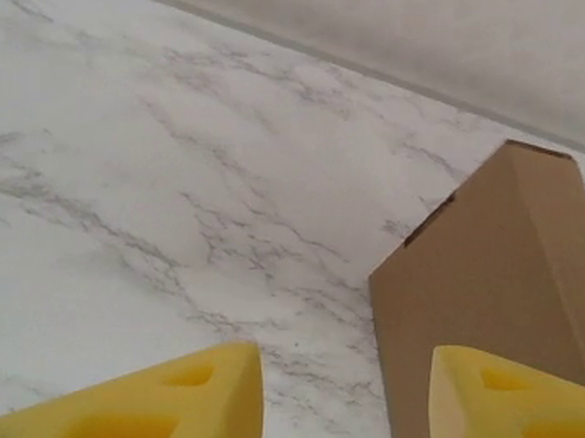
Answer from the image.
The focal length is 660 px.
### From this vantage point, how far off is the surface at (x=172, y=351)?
About 381 millimeters.

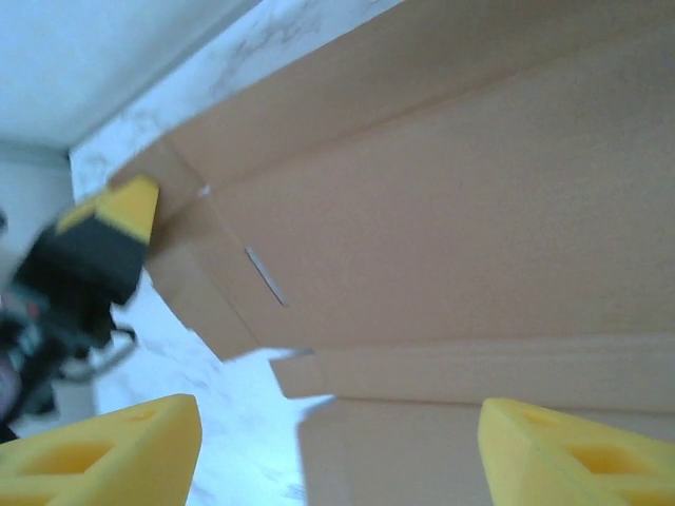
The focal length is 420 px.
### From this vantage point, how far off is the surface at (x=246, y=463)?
About 443 millimeters.

